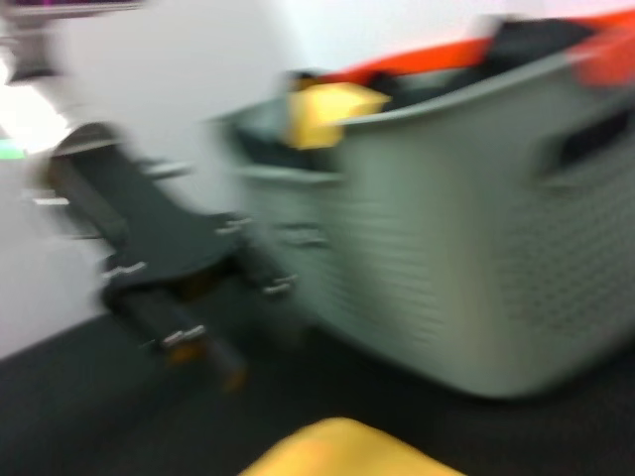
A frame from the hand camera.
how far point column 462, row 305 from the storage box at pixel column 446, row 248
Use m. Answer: 0.042 metres
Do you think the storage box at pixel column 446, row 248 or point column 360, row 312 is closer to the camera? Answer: The storage box at pixel column 446, row 248
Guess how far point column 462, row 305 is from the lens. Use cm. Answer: 37.6 centimetres
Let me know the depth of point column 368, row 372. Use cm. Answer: 47.8 centimetres
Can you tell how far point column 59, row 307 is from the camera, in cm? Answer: 70.3 centimetres
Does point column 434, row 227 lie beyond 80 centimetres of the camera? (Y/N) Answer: N
